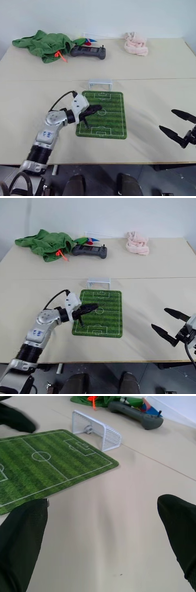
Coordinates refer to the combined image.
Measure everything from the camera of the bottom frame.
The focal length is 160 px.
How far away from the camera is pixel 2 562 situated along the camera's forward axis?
0.184 feet

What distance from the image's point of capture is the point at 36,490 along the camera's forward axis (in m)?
0.22

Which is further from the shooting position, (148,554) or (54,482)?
(54,482)

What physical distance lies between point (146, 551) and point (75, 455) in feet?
0.71

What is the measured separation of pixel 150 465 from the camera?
0.34 metres

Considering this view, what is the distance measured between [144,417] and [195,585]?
52.3 cm

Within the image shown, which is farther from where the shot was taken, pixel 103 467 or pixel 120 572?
pixel 103 467

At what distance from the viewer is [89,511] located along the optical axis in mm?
211

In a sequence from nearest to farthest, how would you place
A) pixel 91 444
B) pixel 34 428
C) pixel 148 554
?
pixel 148 554, pixel 34 428, pixel 91 444

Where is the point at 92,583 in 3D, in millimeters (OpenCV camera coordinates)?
(-5, 81, 146)

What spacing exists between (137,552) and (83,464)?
17.8 cm

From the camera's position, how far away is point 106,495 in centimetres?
24.1

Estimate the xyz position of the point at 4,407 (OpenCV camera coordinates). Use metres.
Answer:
(-0.153, -0.142, 0.261)

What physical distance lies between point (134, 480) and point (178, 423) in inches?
19.54

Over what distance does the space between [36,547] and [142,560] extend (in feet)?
0.40

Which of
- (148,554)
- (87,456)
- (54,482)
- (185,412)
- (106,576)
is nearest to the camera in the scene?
(106,576)

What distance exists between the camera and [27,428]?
26.8 cm

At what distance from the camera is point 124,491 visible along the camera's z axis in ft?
0.84

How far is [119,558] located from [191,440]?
19.20 inches

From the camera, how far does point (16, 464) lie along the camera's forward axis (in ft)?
0.85

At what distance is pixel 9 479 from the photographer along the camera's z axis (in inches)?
9.08

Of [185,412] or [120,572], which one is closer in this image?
[120,572]

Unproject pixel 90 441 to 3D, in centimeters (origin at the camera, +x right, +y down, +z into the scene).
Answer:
(-1.8, -12.4, 37.8)
